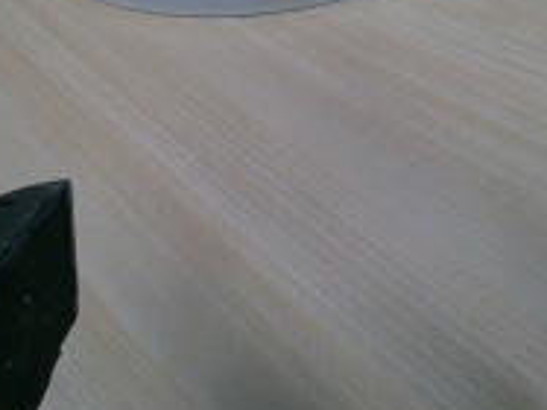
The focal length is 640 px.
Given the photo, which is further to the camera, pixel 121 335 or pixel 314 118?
pixel 314 118

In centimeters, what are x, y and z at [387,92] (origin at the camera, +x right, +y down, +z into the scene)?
(2.9, -2.9, 16.2)

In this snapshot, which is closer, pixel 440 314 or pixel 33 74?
pixel 440 314

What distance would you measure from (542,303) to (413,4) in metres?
0.09

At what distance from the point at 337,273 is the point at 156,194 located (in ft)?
0.16

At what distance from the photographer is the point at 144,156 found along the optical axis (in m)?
0.16

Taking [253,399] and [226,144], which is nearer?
[253,399]

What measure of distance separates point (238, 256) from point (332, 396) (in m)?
0.04

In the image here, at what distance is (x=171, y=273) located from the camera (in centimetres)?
14.3

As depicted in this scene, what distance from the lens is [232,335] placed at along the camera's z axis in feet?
0.44

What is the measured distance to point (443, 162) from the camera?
149 mm

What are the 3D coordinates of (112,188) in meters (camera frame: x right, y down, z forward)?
(-0.040, -0.004, 0.159)

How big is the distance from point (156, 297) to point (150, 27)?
88mm

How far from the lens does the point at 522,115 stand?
0.15 m

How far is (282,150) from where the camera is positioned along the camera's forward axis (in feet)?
0.52

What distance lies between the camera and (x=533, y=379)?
4.77 inches

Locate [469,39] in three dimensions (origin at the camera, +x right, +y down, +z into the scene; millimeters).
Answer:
(52, -44, 168)

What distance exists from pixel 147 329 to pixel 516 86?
0.346 feet

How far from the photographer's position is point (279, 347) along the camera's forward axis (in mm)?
131

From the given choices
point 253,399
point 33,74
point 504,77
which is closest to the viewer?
point 253,399

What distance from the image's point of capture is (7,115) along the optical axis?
0.18 m

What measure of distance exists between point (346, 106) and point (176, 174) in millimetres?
46

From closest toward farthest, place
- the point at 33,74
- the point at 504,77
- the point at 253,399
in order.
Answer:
the point at 253,399, the point at 504,77, the point at 33,74
